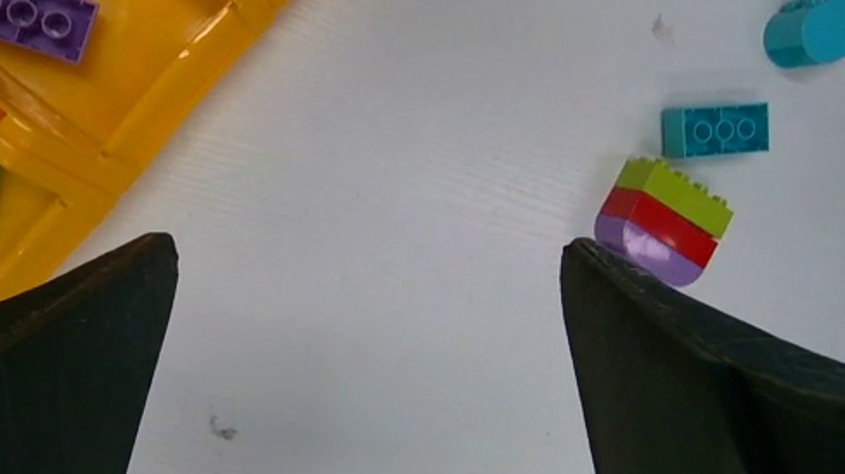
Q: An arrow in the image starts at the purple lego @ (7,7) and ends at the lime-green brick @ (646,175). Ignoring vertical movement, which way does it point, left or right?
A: right
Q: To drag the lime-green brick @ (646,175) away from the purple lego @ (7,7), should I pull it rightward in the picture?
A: yes
